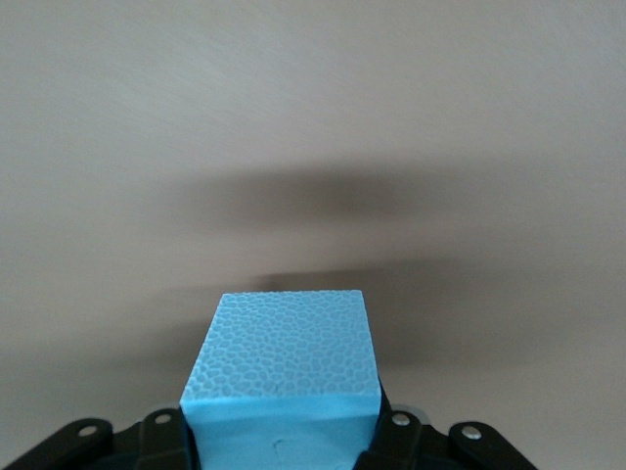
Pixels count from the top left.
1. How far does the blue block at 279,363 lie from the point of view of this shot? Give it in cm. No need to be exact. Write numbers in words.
Thirteen centimetres
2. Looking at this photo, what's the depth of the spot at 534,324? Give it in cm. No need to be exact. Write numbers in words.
Twenty-three centimetres
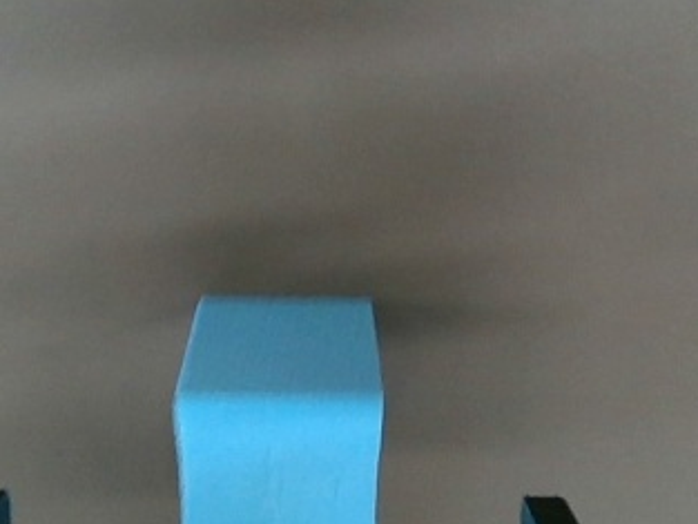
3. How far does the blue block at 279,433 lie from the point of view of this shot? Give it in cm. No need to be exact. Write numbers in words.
Twenty-five centimetres
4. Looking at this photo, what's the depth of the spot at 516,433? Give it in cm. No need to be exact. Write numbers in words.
Thirty-three centimetres
